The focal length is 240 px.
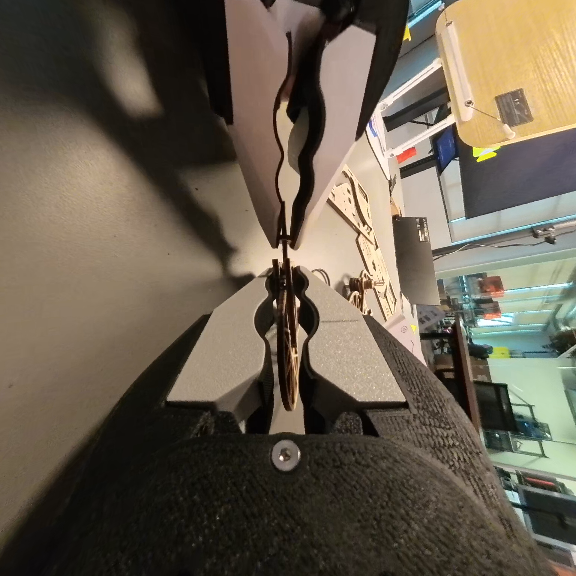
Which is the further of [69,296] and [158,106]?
[158,106]

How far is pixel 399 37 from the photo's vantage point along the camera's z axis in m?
0.108

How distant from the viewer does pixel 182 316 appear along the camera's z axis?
0.109 metres

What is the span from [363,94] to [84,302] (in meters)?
0.145

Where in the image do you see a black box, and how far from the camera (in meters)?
[414,262], 0.605 meters

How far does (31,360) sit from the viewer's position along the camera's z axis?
0.070 meters

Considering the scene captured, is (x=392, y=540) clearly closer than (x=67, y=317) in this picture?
Yes

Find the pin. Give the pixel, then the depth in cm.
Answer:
(285, 245), 13.9 cm

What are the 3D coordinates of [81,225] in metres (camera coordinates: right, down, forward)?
(-0.072, -0.022, 0.085)

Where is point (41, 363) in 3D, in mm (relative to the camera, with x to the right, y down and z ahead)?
(-73, 22, 71)

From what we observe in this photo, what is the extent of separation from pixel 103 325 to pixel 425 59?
322.0 centimetres

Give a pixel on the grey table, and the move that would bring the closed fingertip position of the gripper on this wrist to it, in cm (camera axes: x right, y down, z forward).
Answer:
(93, 280), offset (-6.8, 1.1, -6.8)

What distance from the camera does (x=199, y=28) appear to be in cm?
9.2

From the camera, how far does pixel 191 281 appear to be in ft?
0.380

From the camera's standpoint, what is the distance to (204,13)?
89 mm

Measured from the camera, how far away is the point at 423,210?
402.3 cm

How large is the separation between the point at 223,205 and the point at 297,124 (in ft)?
0.226

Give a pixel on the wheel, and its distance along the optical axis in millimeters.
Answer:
[288,343], 120 millimeters

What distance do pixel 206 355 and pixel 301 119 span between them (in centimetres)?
14.0

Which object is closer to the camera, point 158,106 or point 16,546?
point 16,546

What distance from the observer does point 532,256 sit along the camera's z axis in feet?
13.508
